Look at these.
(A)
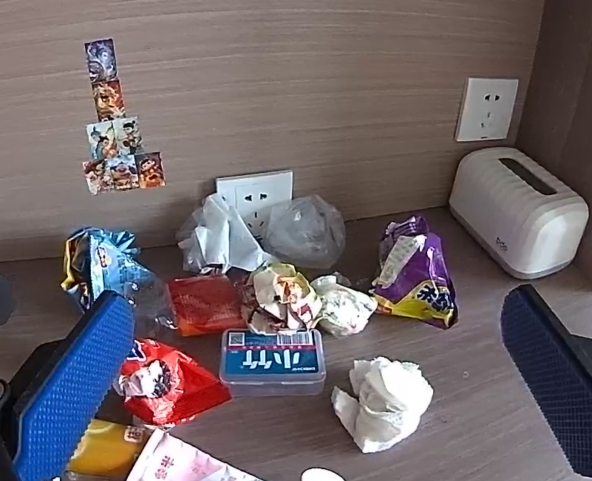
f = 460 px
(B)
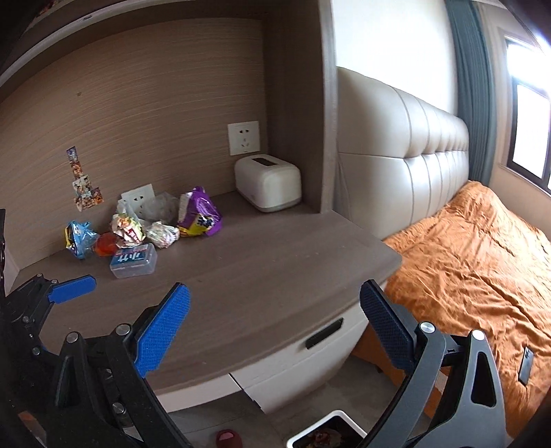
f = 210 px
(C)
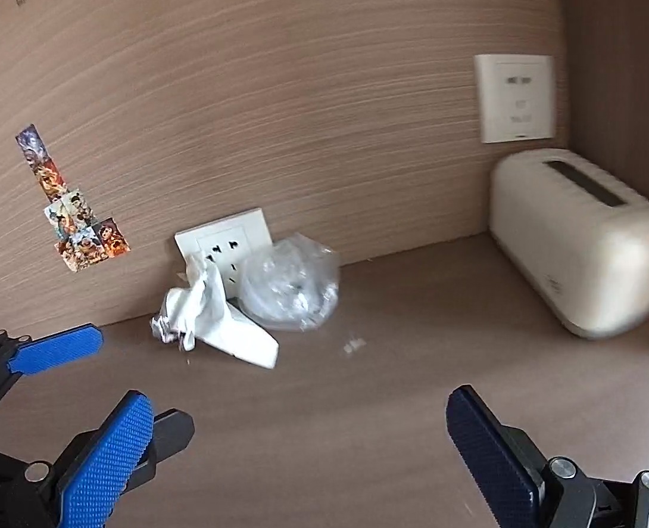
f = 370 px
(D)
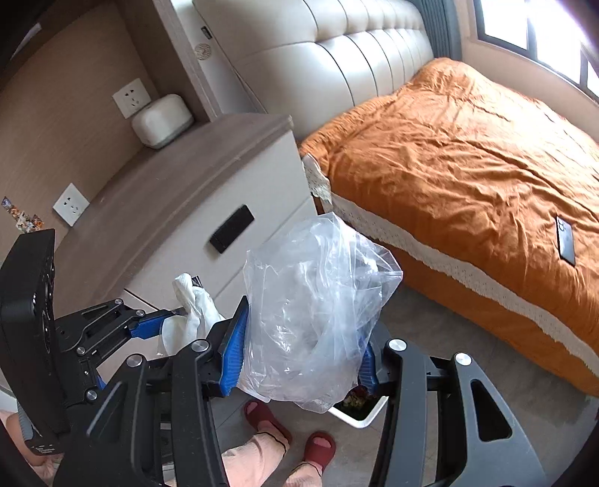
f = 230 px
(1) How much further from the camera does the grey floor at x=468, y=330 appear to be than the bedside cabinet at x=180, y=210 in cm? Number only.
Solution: 46.3
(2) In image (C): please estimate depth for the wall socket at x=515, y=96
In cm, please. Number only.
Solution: 28.4
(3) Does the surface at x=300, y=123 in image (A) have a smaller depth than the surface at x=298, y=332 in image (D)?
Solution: no
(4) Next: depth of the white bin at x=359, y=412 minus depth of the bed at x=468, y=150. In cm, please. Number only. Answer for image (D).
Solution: -8.5
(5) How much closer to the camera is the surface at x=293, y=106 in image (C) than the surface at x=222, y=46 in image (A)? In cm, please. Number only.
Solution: 11.8
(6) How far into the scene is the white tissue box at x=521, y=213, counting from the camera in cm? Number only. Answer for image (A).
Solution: 45.3
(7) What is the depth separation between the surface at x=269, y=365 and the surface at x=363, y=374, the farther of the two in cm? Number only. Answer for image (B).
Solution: 48.0
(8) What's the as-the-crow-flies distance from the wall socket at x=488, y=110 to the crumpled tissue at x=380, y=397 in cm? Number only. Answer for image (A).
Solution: 38.4
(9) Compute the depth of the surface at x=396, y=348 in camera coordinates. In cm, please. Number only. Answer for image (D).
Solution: 7.4
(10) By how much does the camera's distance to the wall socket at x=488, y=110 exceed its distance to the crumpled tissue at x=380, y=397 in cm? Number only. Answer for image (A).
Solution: 18.5
